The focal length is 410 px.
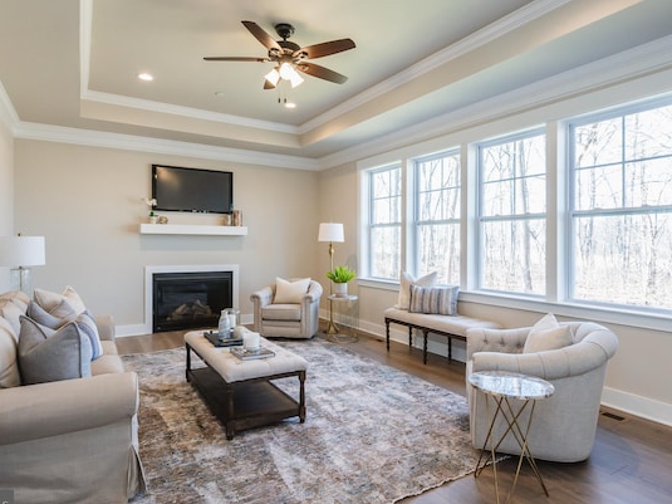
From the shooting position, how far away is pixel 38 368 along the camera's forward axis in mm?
2075

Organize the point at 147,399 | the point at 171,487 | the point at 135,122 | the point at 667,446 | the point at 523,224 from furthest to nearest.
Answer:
the point at 135,122 → the point at 523,224 → the point at 147,399 → the point at 667,446 → the point at 171,487

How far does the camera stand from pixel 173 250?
20.0 ft

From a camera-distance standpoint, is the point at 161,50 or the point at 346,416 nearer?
the point at 346,416

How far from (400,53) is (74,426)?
150 inches

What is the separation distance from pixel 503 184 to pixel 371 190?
2291 millimetres

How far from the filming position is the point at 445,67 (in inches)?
154

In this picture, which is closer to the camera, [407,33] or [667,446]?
[667,446]

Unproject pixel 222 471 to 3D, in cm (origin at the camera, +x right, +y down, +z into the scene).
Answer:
(-65, 126, 238)

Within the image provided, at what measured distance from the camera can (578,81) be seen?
11.8 feet

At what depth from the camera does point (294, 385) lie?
3801mm

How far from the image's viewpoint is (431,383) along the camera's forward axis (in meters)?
3.87

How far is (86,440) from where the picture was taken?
1.99m

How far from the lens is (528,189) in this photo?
427 centimetres

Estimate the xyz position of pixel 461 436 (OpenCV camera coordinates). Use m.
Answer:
(0.85, 1.25, 2.83)

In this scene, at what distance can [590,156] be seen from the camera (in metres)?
3.73

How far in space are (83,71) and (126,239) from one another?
2.47 m

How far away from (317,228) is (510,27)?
4.66 metres

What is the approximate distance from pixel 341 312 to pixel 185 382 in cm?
331

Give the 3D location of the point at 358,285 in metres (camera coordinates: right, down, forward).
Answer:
(0.35, 0.52, 6.41)

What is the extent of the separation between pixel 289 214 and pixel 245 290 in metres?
1.50

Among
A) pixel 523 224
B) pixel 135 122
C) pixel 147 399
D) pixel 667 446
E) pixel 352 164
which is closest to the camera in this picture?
pixel 667 446

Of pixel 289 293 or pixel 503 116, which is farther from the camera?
pixel 289 293
